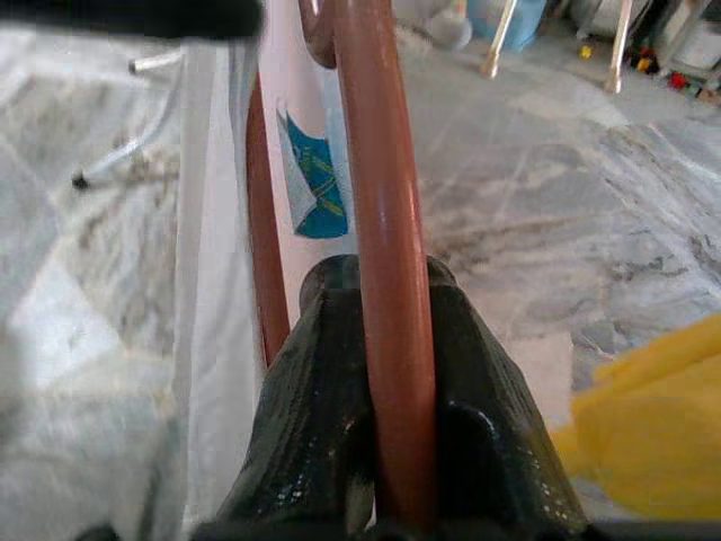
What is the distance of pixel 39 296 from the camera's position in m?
0.893

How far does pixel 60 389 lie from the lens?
2.631 ft

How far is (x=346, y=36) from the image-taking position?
6.2cm

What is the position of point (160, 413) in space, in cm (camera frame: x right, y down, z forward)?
(-34.1, 25.4, 80.2)

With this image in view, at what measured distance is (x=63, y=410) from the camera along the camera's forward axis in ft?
2.568

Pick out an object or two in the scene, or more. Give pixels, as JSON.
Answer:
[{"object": "pink hanger", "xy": [383, 224]}]

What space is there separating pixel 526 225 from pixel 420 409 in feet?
3.986

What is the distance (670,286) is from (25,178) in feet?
5.094

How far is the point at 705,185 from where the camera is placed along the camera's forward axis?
1426 mm

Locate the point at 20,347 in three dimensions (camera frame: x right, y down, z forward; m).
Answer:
(-0.605, 0.145, 0.834)

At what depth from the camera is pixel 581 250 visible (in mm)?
1164

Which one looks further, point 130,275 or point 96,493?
point 130,275

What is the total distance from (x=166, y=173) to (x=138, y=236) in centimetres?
20.1

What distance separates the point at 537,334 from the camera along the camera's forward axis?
38.96 inches

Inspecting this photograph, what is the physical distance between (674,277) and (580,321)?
1.121ft

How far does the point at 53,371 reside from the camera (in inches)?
32.21

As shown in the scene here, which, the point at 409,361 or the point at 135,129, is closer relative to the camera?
the point at 409,361

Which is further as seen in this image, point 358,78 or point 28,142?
point 28,142
